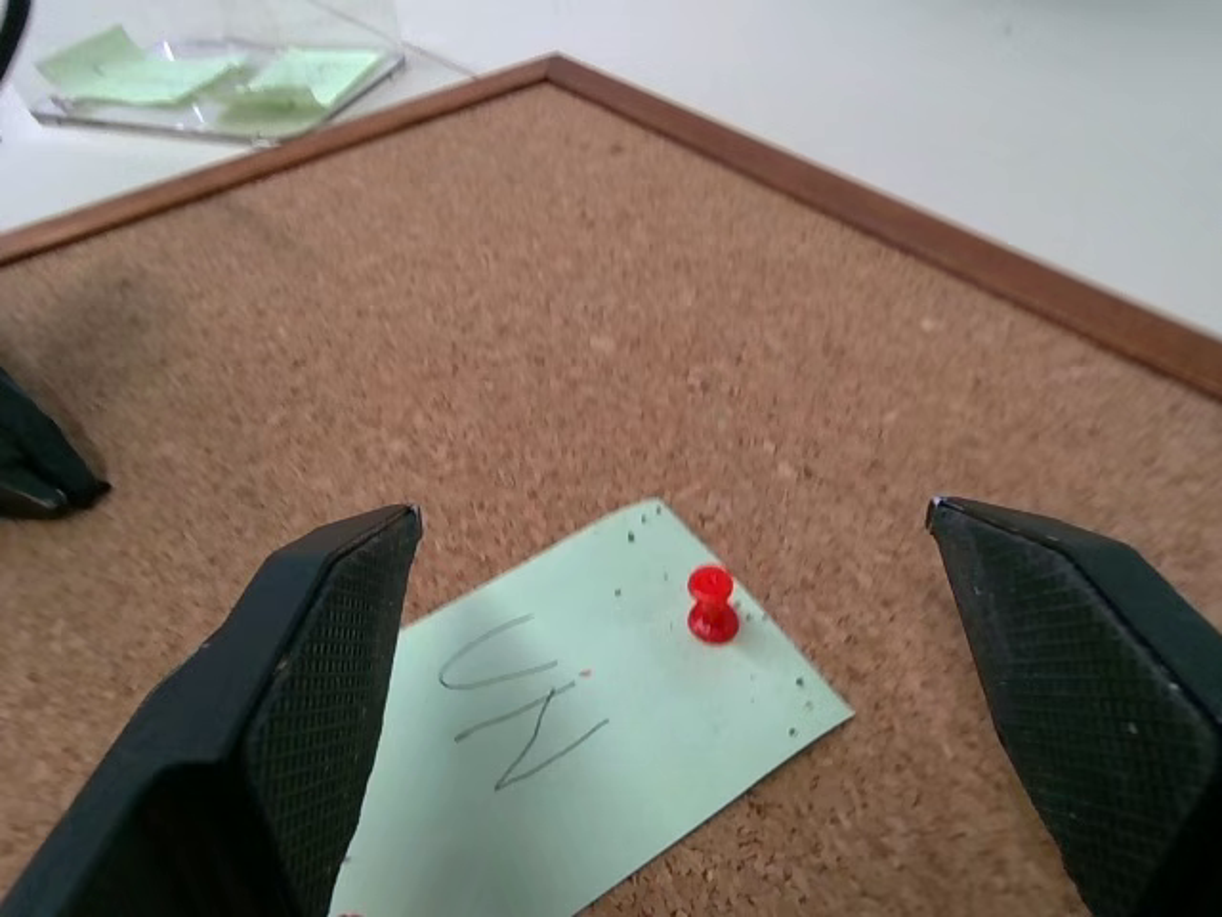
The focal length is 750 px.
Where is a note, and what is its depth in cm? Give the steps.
Location: (575, 755)
Edges: (445, 606), (635, 872)
Size in the image = sqrt((635 - 445)^2 + (872 - 606)^2) = 327 px
Physical size ≈ 5.1 cm
Depth = focal length * physical size / size in the image = 750 * 5.1 / 327 = 11.7 cm
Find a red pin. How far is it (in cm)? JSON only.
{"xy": [711, 604], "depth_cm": 11.6}
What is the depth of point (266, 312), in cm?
19.3
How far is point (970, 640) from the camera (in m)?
0.093
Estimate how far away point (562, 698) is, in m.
0.115
